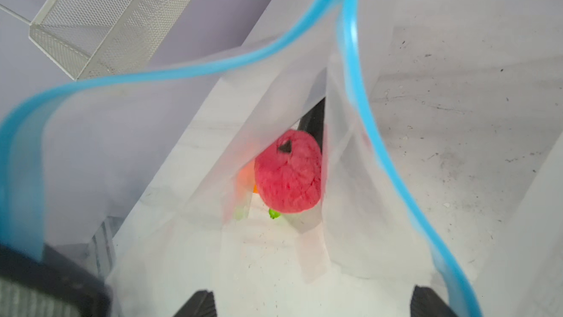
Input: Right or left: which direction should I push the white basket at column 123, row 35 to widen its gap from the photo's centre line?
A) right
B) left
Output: B
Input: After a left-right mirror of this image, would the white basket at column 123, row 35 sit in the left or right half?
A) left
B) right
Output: B
